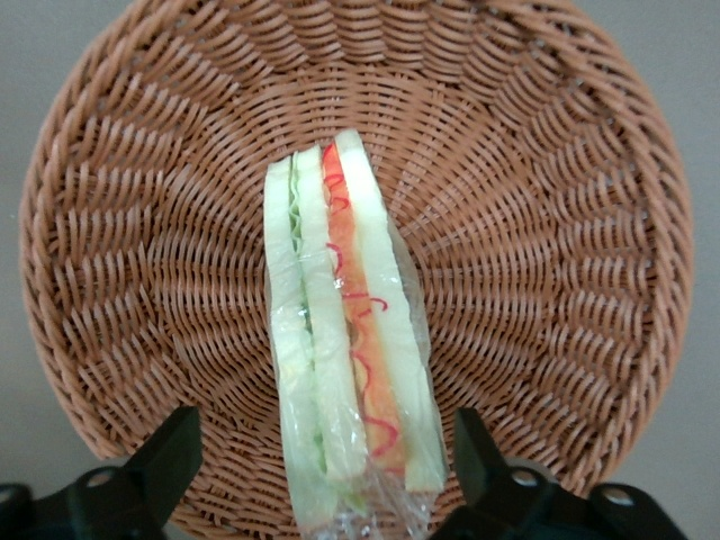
What's nearer the camera in this picture, the spot at pixel 428,446 or the basket at 563,225? Answer in a sentence.
The spot at pixel 428,446 is closest.
how far away is the spot at pixel 434,183 from the camera in this shot
Use inches. Answer in a sentence.
I'd estimate 8.7 in.
Seen from the camera, which is farther off, the spot at pixel 263,470 or the spot at pixel 632,313? Tell me briefly.
Farther: the spot at pixel 263,470
Tell me which of the spot at pixel 509,420 and the spot at pixel 609,136 sits nearer to the lens. Answer in a sentence.
The spot at pixel 609,136 sits closer.
How far away from the viewer does the spot at pixel 180,204 sit? Use inches. Tell me briefly.
8.9 in.
